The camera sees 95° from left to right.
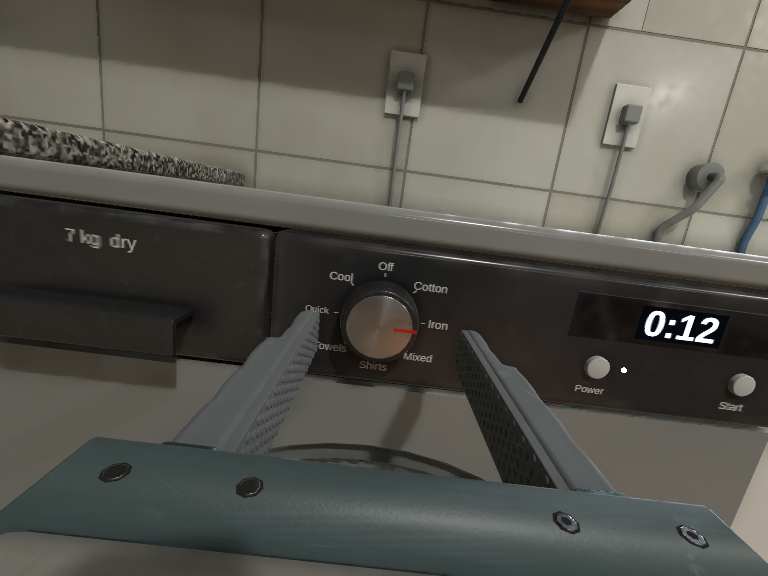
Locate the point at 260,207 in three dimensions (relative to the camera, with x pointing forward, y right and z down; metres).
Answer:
(0.227, -0.079, -0.052)

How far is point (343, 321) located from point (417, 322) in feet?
0.152

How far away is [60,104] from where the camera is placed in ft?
2.481

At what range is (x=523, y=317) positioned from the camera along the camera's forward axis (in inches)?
9.51

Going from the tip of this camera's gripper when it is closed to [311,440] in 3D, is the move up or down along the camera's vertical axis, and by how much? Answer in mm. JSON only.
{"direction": "down", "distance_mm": 85}

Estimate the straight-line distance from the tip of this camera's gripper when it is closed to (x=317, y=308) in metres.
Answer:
0.061

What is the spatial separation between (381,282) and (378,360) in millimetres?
50

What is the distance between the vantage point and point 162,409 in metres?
0.262

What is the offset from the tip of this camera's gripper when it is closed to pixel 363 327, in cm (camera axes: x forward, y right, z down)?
(1.5, -1.5, -0.6)

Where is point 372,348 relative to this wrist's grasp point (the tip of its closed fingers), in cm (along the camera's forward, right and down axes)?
(1.8, -1.0, 0.8)

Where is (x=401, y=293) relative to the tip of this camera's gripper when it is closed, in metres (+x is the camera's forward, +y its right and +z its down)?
(0.016, 0.009, -0.027)

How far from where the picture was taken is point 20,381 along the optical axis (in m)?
0.257

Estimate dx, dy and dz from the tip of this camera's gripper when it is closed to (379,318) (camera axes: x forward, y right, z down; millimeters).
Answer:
(14, -5, -11)

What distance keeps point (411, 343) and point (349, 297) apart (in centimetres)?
4.9

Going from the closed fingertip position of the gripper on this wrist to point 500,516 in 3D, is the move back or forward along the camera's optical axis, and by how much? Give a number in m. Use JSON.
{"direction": "back", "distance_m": 0.141}

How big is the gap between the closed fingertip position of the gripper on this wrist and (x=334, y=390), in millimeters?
79

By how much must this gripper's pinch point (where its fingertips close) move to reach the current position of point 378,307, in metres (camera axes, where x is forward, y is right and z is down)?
(0.012, -0.006, -0.018)

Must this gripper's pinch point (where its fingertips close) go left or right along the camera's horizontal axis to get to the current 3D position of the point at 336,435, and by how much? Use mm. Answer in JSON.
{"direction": "left", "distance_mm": 38}

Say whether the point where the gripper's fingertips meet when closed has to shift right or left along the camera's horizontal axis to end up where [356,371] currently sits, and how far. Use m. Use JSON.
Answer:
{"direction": "left", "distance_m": 0.022}

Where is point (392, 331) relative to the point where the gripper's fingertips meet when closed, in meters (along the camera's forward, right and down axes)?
(0.016, 0.003, -0.003)
